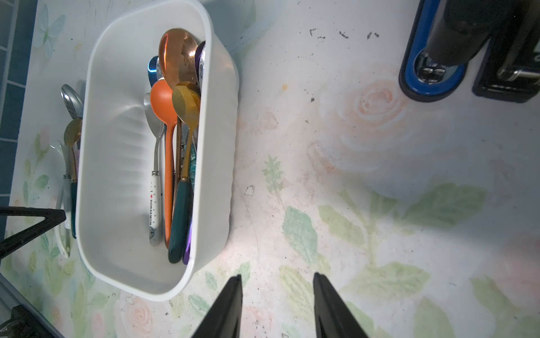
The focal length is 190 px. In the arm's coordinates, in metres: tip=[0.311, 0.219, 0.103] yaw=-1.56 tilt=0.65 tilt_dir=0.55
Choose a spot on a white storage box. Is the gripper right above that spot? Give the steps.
White storage box: pixel (117, 146)
Going straight down, the gripper lands at: (306, 238)
Error right in the image ~ -0.215 m
Error up in the image ~ 0.088 m
Image right, in the arm's axes = (cos(yaw), sin(yaw)) = (cos(-1.56), sin(-1.56)) = (0.011, -1.000)
Image up, in the arm's axes = (-sin(yaw), cos(yaw)) = (1.000, 0.011)
Move = error right * image right + error up * image up = -0.215 * (0.011, -1.000) + 0.088 * (1.000, 0.011) = (0.086, 0.216) m
Target = tip + move = (0.311, 0.219) + (0.086, 0.216) = (0.397, 0.435) m
Distance to move = sqrt(0.086**2 + 0.216**2) = 0.232 m
Lined up (within 0.02 m)? 0.232 >= 0.02, so no
